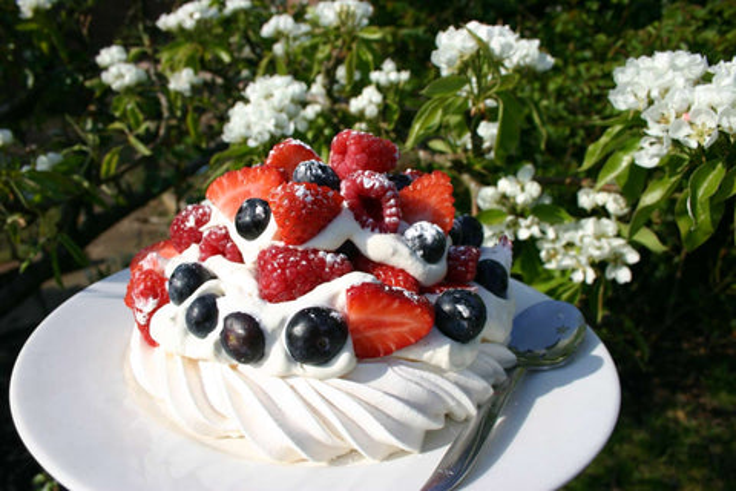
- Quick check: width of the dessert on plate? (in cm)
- 10.0 centimeters
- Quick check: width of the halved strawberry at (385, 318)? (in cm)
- 2.2 centimeters
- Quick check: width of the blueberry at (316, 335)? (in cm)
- 1.6 centimeters
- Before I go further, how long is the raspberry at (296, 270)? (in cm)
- 2.5 centimeters
